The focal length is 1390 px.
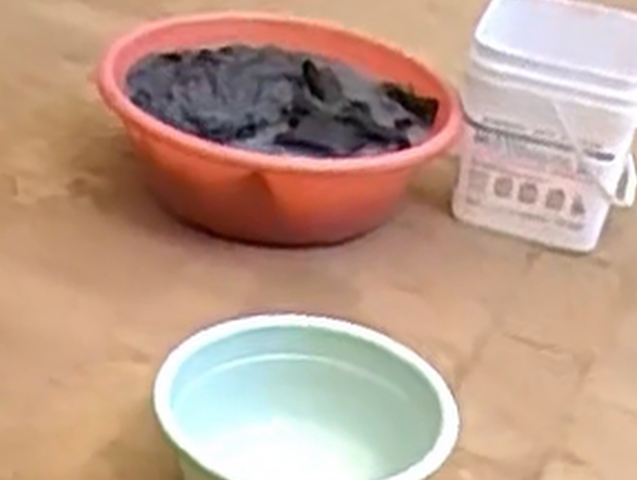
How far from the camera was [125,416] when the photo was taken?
1.378 metres

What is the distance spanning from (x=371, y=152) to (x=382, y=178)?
0.080 metres

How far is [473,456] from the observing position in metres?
1.391

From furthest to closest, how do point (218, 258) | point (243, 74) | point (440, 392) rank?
point (243, 74) → point (218, 258) → point (440, 392)

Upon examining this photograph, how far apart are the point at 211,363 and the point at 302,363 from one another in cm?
8.9

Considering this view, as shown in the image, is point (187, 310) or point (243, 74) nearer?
point (187, 310)

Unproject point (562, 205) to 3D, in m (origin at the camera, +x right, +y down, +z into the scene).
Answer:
(0.305, -0.043, 1.748)

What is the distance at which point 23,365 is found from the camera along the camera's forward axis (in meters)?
1.451

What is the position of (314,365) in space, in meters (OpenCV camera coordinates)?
(-0.004, 0.120, 1.331)

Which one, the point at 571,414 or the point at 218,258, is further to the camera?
the point at 218,258

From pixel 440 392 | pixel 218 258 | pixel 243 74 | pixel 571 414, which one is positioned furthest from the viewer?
pixel 243 74

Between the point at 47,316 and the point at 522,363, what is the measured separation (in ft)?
1.735

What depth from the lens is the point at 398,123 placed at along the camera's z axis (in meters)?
1.792

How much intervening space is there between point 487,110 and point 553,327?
0.290 metres

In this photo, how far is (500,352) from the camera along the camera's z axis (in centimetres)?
156.8

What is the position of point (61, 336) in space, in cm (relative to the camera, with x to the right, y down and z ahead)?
(-27.4, 10.2, 147.2)

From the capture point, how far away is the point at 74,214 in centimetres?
172.8

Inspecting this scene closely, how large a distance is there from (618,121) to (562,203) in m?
0.130

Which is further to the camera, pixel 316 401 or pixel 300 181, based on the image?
pixel 300 181

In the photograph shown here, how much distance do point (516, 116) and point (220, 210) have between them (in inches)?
14.88

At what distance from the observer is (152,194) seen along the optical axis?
70.22 inches

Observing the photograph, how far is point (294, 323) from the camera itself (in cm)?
135.0

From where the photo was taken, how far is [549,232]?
1.767 m
